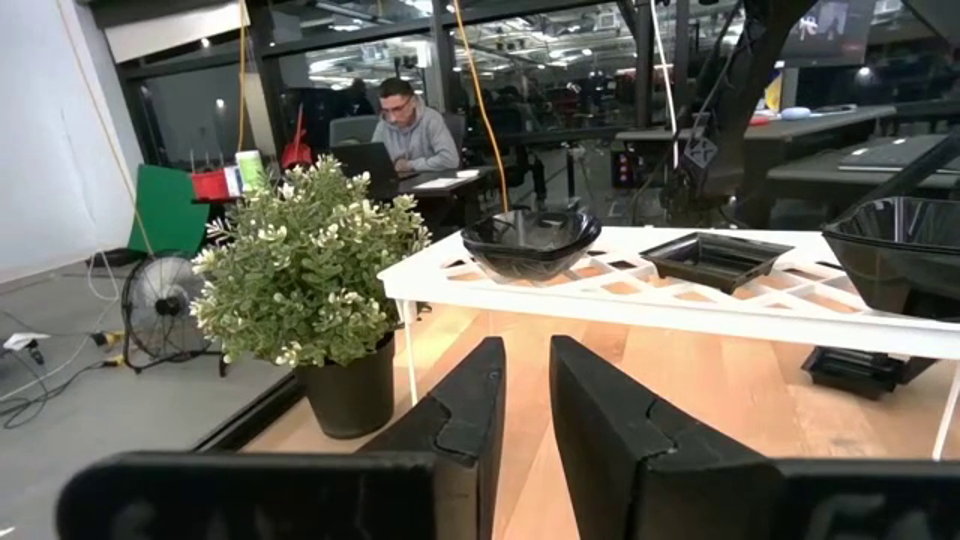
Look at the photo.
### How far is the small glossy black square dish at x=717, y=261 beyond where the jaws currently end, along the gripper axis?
approximately 15.9 cm

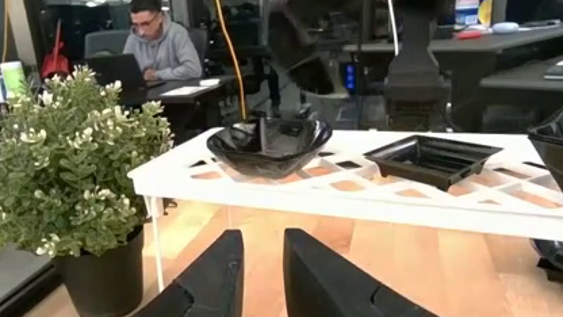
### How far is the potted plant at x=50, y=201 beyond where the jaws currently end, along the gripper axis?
approximately 18.9 cm

